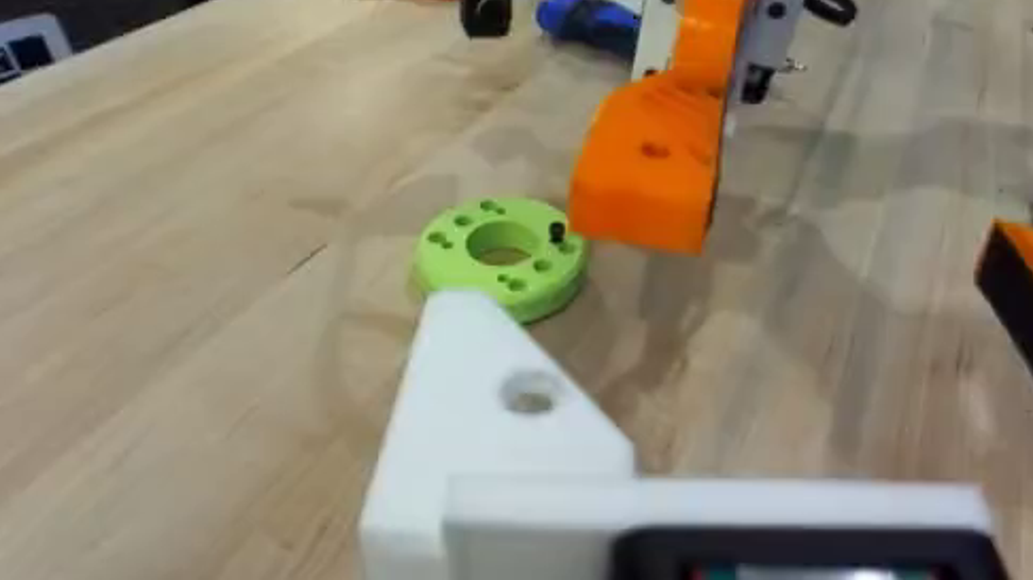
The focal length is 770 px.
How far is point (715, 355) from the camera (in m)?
0.38
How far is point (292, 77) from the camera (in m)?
0.58
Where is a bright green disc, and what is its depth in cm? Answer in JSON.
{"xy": [489, 251], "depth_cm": 42.7}
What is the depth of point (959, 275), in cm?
44.7
